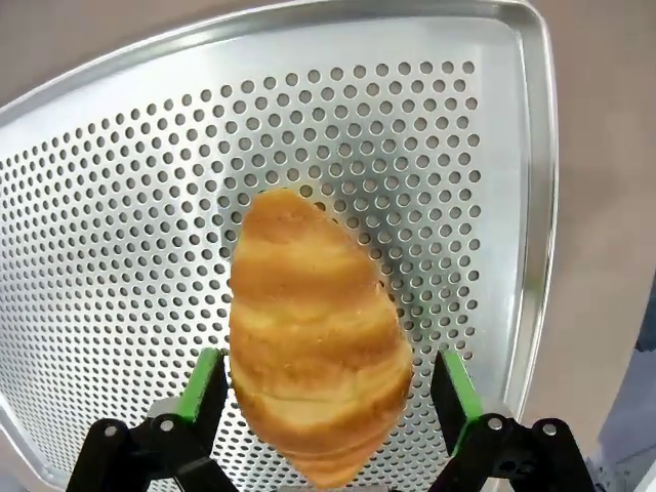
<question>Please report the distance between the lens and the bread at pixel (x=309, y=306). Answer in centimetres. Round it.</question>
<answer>Approx. 11cm</answer>
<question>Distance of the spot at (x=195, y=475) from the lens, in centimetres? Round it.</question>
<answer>Approx. 7cm</answer>
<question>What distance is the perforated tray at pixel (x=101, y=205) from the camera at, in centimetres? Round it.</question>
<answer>Approx. 14cm</answer>
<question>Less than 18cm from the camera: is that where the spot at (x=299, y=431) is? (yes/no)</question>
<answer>Yes</answer>
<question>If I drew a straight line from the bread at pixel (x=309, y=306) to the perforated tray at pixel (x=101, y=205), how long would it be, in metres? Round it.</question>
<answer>Approx. 0.11m</answer>
